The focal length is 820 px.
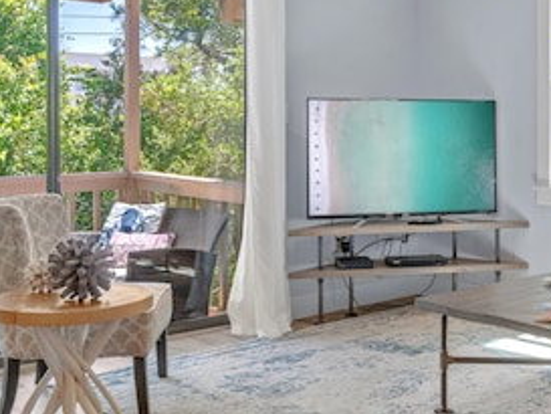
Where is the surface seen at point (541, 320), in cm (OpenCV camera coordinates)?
(94, 40, 285)

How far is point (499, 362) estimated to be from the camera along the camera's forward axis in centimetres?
328

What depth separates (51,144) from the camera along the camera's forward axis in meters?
4.40

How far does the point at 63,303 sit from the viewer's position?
2.95 meters

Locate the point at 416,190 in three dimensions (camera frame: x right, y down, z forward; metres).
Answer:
(0.89, -0.10, 5.09)

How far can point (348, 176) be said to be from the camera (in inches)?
198

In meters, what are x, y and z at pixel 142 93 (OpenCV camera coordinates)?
(-0.73, -0.63, 4.69)

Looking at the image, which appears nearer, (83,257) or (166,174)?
(83,257)

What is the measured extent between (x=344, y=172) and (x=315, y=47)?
864 mm

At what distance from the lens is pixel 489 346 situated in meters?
4.29

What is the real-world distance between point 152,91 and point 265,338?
1.52m

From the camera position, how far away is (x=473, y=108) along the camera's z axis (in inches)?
202

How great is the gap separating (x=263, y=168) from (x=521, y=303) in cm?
207

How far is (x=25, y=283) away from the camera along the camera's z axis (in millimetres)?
3335

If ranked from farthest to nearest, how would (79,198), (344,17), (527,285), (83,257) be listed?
1. (344,17)
2. (79,198)
3. (527,285)
4. (83,257)

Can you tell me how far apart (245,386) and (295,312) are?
56.8 inches

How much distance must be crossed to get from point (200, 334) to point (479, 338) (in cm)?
159

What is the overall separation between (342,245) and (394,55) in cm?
142

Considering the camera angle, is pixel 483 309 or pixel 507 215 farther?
pixel 507 215

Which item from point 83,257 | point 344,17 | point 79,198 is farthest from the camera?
point 344,17

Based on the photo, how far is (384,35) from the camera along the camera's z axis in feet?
18.3

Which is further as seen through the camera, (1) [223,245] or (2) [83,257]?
(1) [223,245]

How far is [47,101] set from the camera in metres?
4.39
